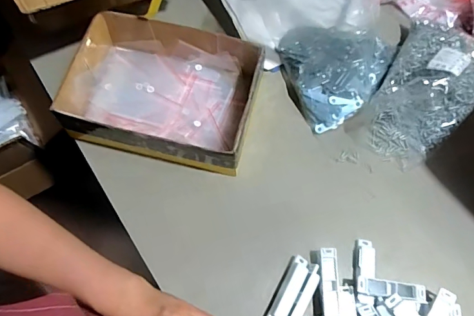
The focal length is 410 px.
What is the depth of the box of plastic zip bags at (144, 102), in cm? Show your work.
Edges: (67, 70), (250, 113)
Physical span ≈ 27.3 cm
Apparent span = √((250 - 67)² + (113 - 70)²) = 188 px
Distance from the camera = focal length × physical span / apparent span = 410 × 27.3 / 188 = 59.5 cm
